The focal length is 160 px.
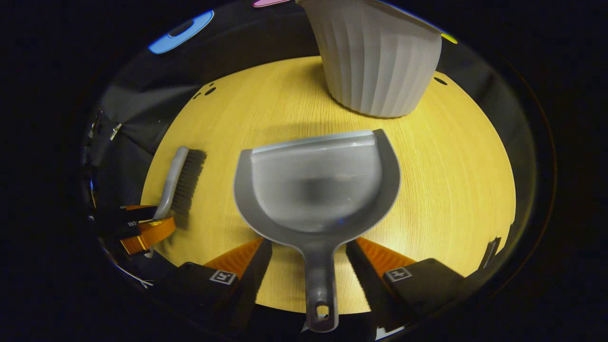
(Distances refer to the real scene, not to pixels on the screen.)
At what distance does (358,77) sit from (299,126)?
0.124 meters

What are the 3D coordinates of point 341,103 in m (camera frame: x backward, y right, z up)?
(-0.216, 0.059, 0.131)

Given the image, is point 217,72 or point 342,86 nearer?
point 342,86

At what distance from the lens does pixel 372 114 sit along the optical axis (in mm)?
202

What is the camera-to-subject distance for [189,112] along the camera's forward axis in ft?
1.127

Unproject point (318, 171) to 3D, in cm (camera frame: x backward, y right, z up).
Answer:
(-18.8, 1.6, 0.4)

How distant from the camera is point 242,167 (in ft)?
0.603

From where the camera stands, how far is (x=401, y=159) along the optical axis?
179 mm

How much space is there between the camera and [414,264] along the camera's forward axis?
2.54 inches

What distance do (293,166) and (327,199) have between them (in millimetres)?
65

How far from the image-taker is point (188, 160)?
220mm

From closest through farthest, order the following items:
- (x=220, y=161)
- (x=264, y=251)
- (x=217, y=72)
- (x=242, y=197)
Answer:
(x=264, y=251) → (x=242, y=197) → (x=220, y=161) → (x=217, y=72)

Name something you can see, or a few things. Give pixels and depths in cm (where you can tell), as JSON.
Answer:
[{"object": "broom", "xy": [182, 178], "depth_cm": 20.7}, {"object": "grey dustpan", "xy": [318, 185], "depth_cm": 18.3}, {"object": "white ribbed garbage bin", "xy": [379, 62]}]

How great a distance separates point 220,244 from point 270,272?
87mm

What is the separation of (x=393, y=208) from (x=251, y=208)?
170 millimetres

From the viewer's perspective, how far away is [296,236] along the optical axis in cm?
14.4

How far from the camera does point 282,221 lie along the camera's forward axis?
17.2cm

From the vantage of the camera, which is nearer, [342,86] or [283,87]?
[342,86]
